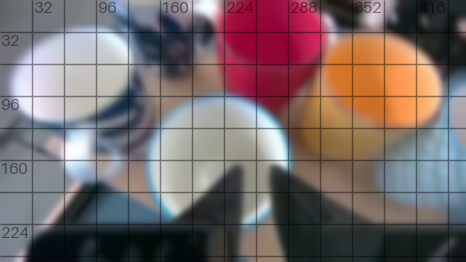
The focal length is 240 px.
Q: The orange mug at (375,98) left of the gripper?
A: No
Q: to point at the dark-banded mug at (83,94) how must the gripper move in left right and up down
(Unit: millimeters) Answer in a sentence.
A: To line the gripper up with the dark-banded mug at (83,94), it should move 112 mm left and 26 mm up.
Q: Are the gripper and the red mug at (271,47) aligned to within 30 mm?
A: No
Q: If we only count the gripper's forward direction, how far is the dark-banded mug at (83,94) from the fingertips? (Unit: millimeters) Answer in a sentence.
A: In the gripper's forward direction, the gap from the tips to the dark-banded mug at (83,94) measures 59 mm.
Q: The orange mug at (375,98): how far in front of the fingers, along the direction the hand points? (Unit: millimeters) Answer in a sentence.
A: The approach-axis offset between the TCP and the orange mug at (375,98) is 124 mm.
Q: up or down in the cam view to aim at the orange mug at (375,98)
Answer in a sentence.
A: To line up on the orange mug at (375,98), the camera view shows the gripper should go up.
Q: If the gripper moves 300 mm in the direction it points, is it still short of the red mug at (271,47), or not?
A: No
